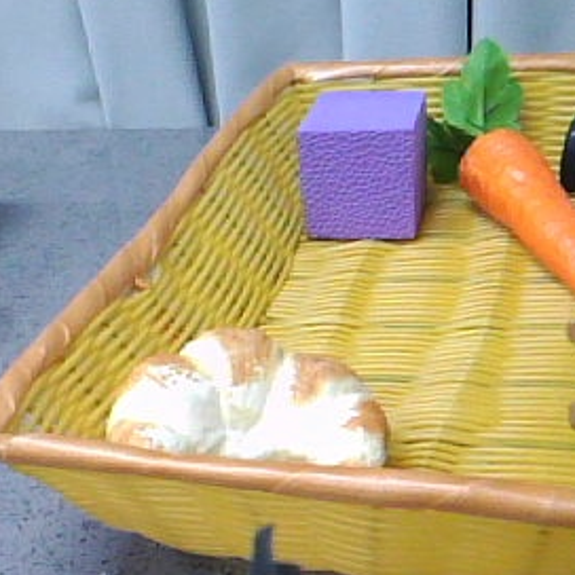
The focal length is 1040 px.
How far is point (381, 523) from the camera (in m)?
0.299
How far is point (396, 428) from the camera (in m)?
0.412
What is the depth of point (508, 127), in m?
0.570
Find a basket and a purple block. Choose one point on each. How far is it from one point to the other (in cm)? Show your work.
Basket: pixel (493, 495), depth ≈ 27.8 cm
Purple block: pixel (362, 138), depth ≈ 51.7 cm
Offset across the image ≈ 14.8 cm
Depth offset = 51.7 - 27.8 = 23.9 cm
Total distance = √(offset across the image² + depth offset²) = √(14.8² + 23.9²) = 28.1 cm
